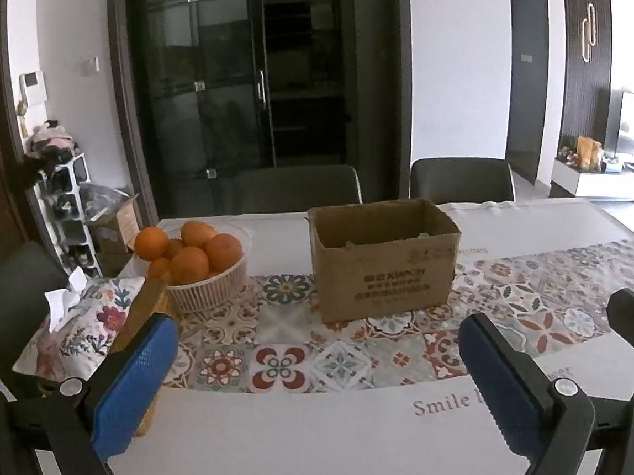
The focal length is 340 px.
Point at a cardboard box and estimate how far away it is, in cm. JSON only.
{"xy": [382, 260], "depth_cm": 51.1}
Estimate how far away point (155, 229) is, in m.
0.658
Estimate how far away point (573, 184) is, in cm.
227.0
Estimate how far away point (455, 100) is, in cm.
160.6
